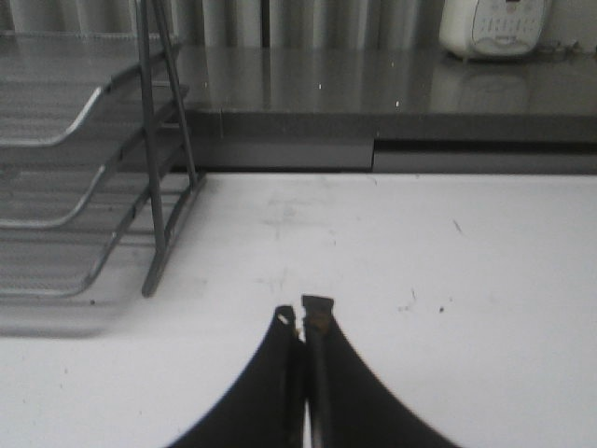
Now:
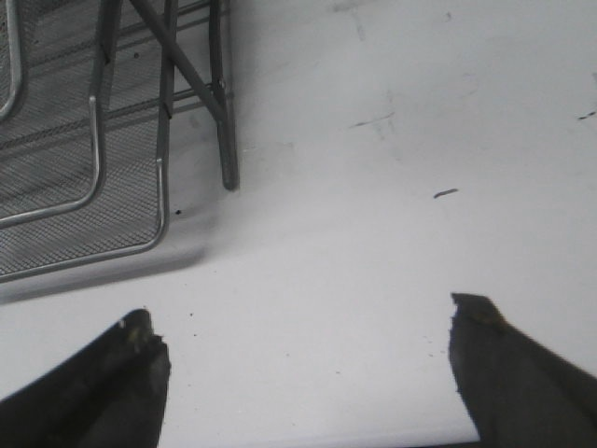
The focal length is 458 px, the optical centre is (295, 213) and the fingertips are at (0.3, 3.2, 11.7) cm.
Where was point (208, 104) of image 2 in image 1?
[158, 235]
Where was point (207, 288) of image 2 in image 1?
[90, 355]
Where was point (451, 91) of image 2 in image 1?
[325, 277]
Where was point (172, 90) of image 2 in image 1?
[134, 220]
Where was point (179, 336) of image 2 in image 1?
[46, 384]
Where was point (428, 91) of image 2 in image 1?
[311, 274]
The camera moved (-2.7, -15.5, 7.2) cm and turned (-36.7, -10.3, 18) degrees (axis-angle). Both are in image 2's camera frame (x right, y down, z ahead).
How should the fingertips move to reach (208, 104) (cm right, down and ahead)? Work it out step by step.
Same point in image 1: (158, 235)
Lens distortion: small
Without the rotation = (158, 235) rotated by (36.7, 10.3, -18) degrees = (194, -46)
Parallax in y = -46 − 104 = -150 px
Pixels from centre = -46 − 213 = -259 px
Depth = (focal length × move down − pixels from centre × move ahead) ÷ parallax = (458 × (-15.5) − (-259) × 7.2) ÷ (-150) = (-7099 − (-1864.8)) ÷ (-150) = -5234.2 ÷ (-150) = 34.9 cm
Right of the camera = (x − centre x) × depth ÷ focal length = (208 − 295) × 34.9 ÷ 458 = -6.6 cm
Down from the camera = (y − centre y) × depth ÷ focal length = (104 − 213) × 34.9 ÷ 458 = -8.3 cm
Offset = (right, down, depth) − fingertips = (-6.6, -8.3, 34.9) − (0.3, 3.2, 11.7) = (-6.9, -11.5, 23.2) cm
Between the fingers? no
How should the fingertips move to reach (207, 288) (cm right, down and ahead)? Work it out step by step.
Same point in image 1: (90, 355)
Lens distortion: small
Without the rotation = (90, 355) rotated by (36.7, 10.3, -18) degrees = (191, 97)
Parallax in y = 97 − 288 = -191 px
Pixels from centre = 97 − 213 = -116 px
Depth = (focal length × move down − pixels from centre × move ahead) ÷ parallax = (458 × (-15.5) − (-116) × 7.2) ÷ (-191) = (-7099 − (-835.2)) ÷ (-191) = -6263.8 ÷ (-191) = 32.8 cm
Right of the camera = (x − centre x) × depth ÷ focal length = (207 − 295) × 32.8 ÷ 458 = -6.3 cm
Down from the camera = (y − centre y) × depth ÷ focal length = (288 − 213) × 32.8 ÷ 458 = 5.4 cm
Offset = (right, down, depth) − fingertips = (-6.3, 5.4, 32.8) − (0.3, 3.2, 11.7) = (-6.6, 2.2, 21.1) cm
Between the fingers? no
